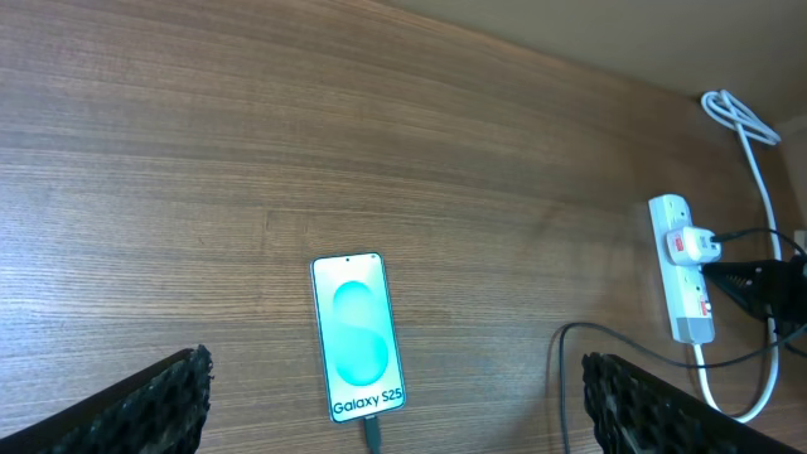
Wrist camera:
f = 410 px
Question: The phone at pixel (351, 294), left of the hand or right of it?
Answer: left

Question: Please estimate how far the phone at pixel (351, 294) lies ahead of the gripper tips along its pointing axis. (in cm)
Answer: about 24.5 centimetres

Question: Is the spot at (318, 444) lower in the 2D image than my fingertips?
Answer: yes

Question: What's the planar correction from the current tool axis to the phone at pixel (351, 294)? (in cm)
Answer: 4.9 centimetres to the left and 15.1 centimetres down

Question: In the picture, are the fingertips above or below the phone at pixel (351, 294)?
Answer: below

